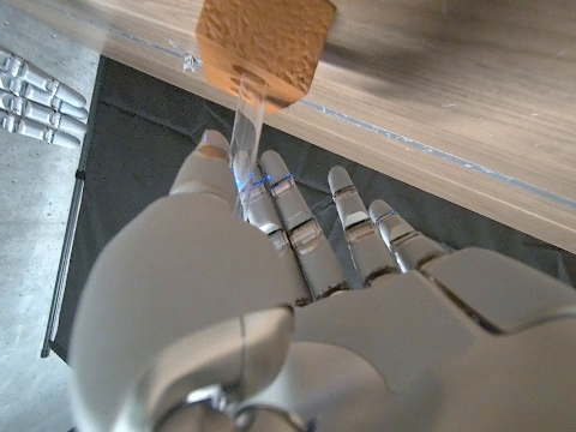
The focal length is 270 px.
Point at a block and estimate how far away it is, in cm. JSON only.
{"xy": [263, 43], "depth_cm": 11.6}
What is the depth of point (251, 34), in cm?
11.4
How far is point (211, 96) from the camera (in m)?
0.556
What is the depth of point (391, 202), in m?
0.514
